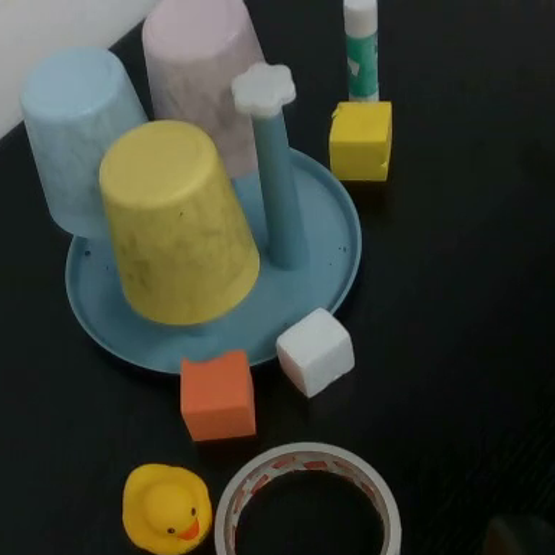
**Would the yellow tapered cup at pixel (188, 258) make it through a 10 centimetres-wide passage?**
yes

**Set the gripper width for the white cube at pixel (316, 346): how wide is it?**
roughly 4.3 centimetres

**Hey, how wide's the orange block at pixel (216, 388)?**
roughly 4.0 centimetres

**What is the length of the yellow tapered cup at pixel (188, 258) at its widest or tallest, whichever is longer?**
roughly 11.0 centimetres

